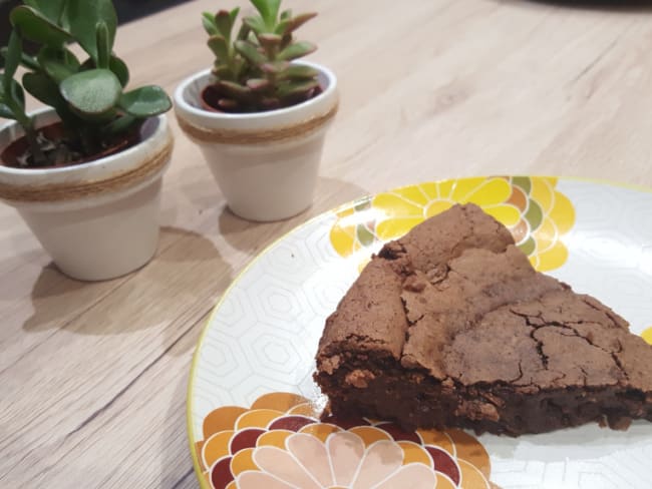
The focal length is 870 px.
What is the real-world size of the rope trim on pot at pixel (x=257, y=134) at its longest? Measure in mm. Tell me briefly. Somewhere around 70 mm.
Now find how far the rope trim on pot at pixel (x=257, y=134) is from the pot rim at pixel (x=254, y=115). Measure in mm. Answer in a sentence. My estimate is 9 mm.
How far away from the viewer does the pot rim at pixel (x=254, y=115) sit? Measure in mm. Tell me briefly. Estimated at 420 mm.
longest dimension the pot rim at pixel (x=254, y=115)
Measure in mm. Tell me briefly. Roughly 81 mm at its longest.
